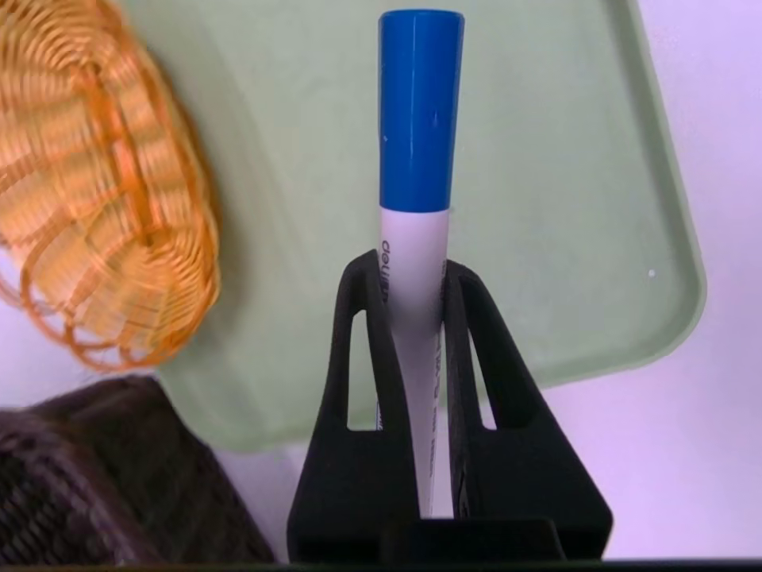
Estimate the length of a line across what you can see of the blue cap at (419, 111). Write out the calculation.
Actual span: about 1.5 cm
Edges: (379, 111), (456, 111)
Apparent span = 456 - 379 = 77 px
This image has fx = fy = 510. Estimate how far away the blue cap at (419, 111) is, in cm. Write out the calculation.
Distance from the camera = focal length * actual span / apparent span = 510 * 1.5 / 77 = 9.9 cm
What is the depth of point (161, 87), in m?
0.214
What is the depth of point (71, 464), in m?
0.198
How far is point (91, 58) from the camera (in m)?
0.223
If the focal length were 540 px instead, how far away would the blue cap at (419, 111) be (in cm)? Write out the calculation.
Distance from the camera = focal length * actual span / apparent span = 540 * 1.5 / 77 = 10.5 cm
